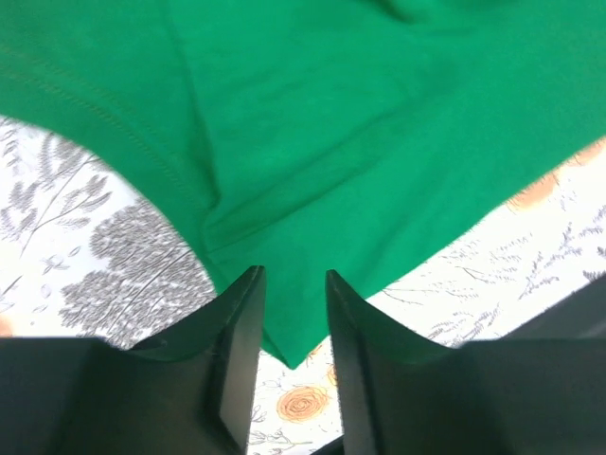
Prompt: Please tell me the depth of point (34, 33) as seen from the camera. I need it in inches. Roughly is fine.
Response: 6 inches

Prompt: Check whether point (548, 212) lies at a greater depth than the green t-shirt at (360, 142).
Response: Yes

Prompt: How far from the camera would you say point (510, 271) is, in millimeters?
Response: 257 millimeters

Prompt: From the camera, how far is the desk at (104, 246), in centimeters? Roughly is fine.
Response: 19 centimeters

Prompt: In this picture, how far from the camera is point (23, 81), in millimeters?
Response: 152 millimeters

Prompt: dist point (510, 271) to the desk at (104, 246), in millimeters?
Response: 259 millimeters

